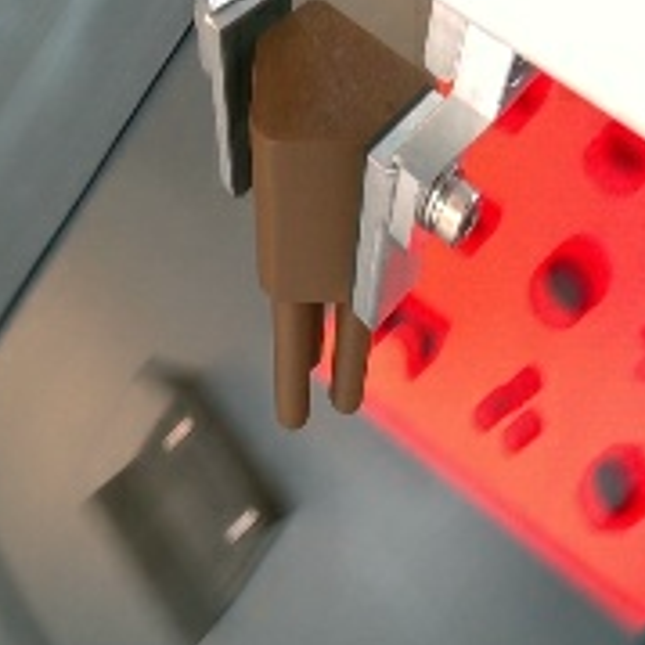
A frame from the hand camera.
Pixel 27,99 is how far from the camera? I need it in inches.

18.0 inches

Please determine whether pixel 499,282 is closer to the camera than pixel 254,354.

yes

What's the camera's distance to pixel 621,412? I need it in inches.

13.4 inches

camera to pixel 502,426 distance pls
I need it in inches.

13.9 inches

